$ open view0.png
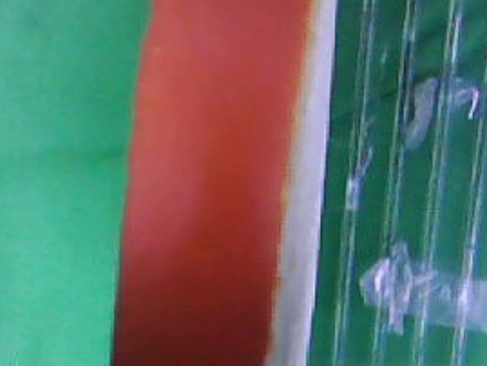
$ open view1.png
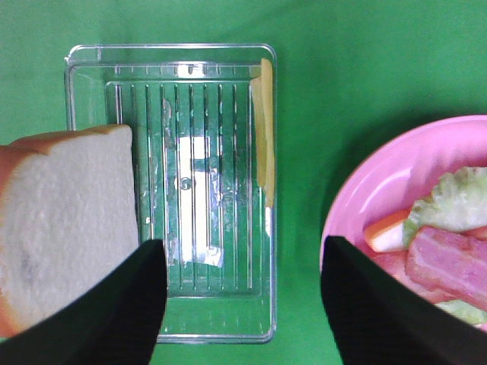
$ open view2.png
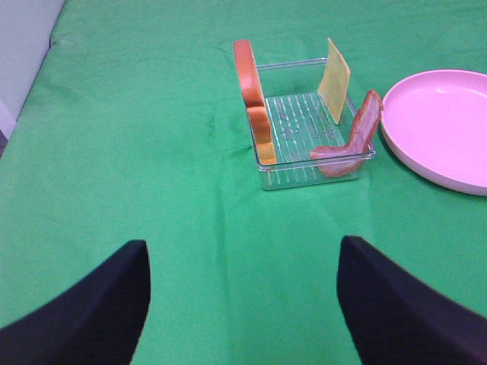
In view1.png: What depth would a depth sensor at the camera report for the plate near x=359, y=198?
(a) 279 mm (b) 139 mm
a
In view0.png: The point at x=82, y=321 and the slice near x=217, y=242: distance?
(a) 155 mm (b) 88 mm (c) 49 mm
a
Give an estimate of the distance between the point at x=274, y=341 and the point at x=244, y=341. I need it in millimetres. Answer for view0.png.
5 mm.
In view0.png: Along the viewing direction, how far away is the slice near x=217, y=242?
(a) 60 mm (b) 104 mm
b
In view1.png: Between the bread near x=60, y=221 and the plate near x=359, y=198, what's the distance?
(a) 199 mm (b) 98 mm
a
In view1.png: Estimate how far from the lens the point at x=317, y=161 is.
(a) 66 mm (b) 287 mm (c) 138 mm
b
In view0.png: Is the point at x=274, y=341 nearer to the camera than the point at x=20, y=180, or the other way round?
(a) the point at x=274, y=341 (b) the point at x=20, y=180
a
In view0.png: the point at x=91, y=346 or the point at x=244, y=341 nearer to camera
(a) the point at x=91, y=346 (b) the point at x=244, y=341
b
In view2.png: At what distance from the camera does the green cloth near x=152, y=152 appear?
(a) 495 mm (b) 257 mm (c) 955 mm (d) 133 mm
a
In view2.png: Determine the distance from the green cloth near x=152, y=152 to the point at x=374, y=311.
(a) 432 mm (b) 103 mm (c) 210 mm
a
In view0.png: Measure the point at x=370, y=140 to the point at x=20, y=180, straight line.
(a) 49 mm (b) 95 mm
b
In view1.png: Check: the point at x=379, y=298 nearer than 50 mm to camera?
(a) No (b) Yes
a
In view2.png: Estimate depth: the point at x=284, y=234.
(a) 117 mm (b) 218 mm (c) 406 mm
c
